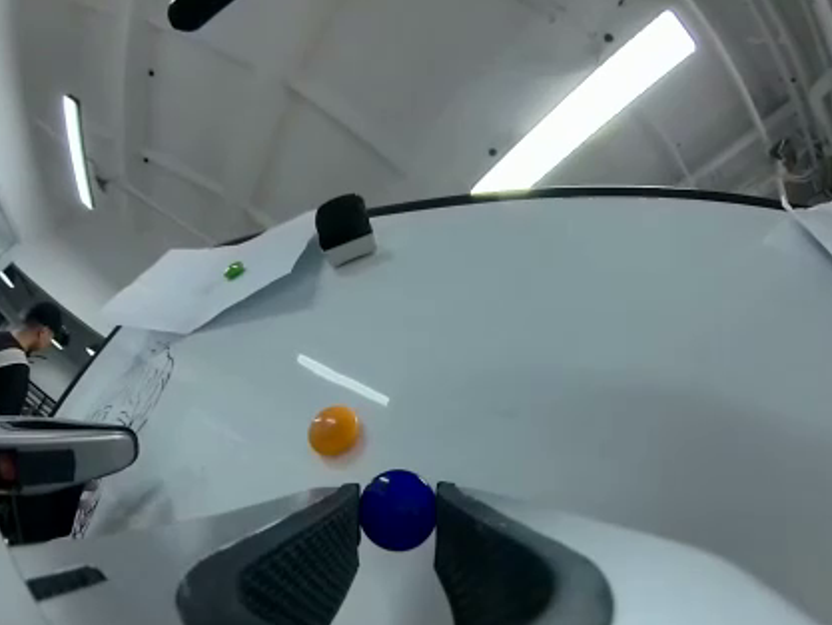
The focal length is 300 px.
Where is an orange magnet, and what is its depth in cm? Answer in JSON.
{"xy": [334, 432], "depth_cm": 15.5}
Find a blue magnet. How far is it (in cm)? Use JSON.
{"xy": [396, 508], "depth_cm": 10.3}
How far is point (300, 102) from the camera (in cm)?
202.7
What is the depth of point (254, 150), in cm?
244.2
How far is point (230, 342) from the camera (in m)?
0.26
